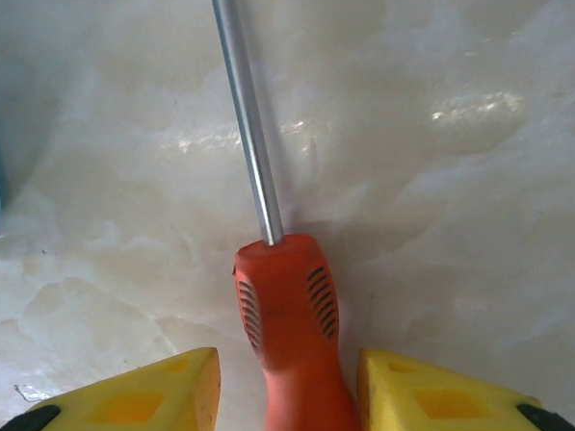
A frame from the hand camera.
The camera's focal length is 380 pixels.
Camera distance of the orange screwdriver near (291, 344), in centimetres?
around 8.5 cm

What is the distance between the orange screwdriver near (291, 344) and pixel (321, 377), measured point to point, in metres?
around 0.011 m

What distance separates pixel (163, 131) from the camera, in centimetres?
around 9.4 cm

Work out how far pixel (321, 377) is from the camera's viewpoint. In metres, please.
around 0.087 m

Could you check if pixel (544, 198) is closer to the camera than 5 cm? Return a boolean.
false

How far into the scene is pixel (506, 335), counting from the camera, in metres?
around 0.093 m

